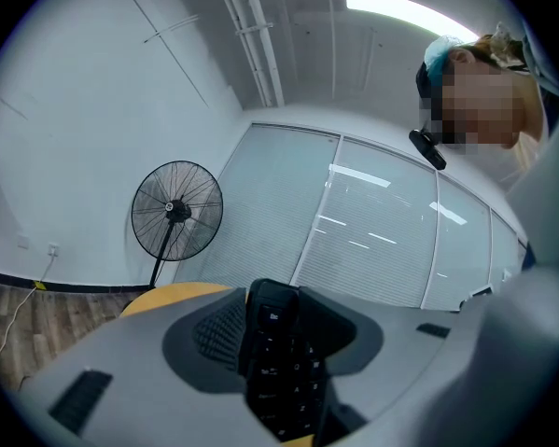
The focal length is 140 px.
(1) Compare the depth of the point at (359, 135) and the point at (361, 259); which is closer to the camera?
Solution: The point at (361, 259)
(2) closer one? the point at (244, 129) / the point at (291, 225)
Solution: The point at (291, 225)
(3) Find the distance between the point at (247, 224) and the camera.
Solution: Roughly 45.8 in
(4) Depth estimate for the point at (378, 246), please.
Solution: Roughly 37.3 in
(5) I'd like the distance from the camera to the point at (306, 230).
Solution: Roughly 42.2 in
